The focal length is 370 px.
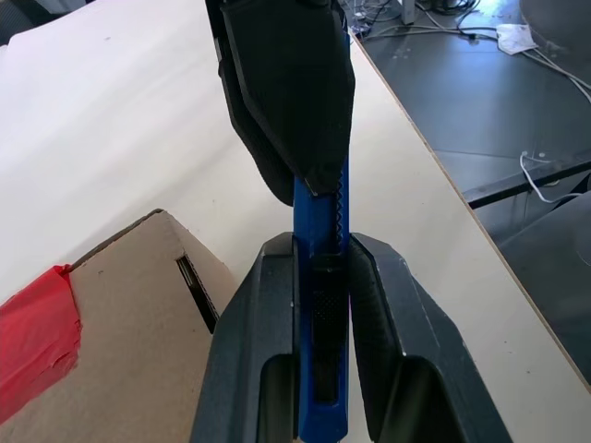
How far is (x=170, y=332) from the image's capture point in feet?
0.408

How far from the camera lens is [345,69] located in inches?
3.51

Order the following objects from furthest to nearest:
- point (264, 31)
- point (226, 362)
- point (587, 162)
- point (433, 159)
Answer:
point (587, 162)
point (433, 159)
point (264, 31)
point (226, 362)

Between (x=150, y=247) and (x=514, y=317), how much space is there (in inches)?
6.19

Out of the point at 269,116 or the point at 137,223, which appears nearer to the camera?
the point at 269,116

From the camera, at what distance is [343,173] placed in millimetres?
97

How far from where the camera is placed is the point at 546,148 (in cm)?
98.0

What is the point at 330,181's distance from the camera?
94mm

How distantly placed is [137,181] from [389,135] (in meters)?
0.198

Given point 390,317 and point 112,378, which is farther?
point 112,378

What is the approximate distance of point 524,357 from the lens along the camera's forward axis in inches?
5.73

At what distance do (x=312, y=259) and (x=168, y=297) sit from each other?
6.8cm

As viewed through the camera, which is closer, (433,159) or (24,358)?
(24,358)

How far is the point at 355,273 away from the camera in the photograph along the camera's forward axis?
8.6 cm

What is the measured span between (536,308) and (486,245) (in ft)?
0.119

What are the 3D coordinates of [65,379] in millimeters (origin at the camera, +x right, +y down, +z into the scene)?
(-82, 56, 129)

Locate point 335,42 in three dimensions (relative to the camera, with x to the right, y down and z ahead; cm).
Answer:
(1.0, -4.4, 8.8)

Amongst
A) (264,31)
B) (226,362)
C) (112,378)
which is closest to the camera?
(226,362)

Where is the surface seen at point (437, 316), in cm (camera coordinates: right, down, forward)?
(2.6, 1.7, 6.5)

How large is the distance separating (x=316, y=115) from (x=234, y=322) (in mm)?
53

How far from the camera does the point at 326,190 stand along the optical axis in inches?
3.72

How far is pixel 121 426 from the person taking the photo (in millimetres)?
111

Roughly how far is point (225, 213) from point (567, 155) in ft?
3.480
